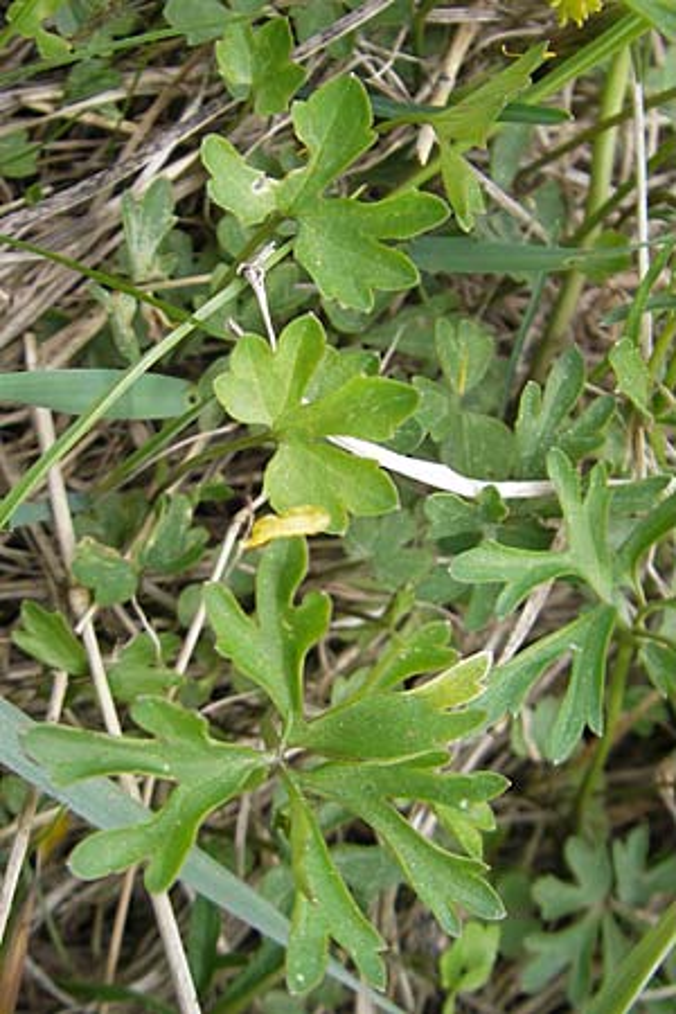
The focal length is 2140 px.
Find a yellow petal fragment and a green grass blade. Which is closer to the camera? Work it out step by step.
Yellow petal fragment: at (287, 526), depth ≈ 23.6 cm
Green grass blade: at (503, 255), depth ≈ 26.3 cm
Comparison: 23.6 < 26.3
Closer: yellow petal fragment
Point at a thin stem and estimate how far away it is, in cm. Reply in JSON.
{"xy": [591, 206], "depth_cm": 28.3}
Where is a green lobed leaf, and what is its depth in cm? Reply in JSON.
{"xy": [158, 760], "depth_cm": 22.7}
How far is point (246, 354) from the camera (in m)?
0.226
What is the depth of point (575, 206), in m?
0.292
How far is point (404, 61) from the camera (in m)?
0.271
